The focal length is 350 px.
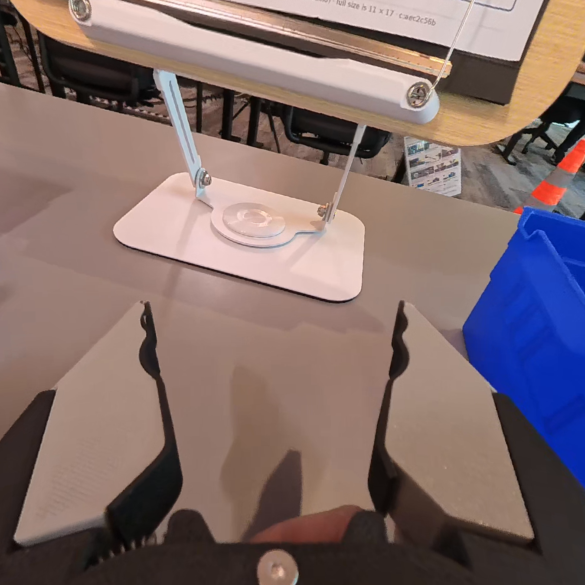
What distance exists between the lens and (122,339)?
0.101m

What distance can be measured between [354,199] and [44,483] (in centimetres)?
45.3

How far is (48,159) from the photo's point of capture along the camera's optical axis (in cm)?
38.9

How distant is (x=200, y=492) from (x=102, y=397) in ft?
0.357

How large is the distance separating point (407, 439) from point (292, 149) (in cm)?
306.2

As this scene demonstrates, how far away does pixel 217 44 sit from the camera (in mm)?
203

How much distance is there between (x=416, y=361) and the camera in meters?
0.097

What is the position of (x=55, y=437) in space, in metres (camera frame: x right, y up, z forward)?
(-0.050, -0.031, 0.068)

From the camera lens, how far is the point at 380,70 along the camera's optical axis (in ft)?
0.653

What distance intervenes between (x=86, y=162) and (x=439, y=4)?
365 mm

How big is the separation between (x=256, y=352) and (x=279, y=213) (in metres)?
0.185

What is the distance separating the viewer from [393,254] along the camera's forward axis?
0.379m

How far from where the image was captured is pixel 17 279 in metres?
0.245

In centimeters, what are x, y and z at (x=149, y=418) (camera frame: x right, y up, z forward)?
(-3.2, -2.9, 7.4)

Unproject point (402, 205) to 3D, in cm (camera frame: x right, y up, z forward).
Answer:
(14.1, 10.8, 47.9)

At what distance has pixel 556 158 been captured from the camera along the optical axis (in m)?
4.122

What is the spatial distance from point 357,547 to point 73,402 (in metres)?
0.069

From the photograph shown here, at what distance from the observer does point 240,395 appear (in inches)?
8.15
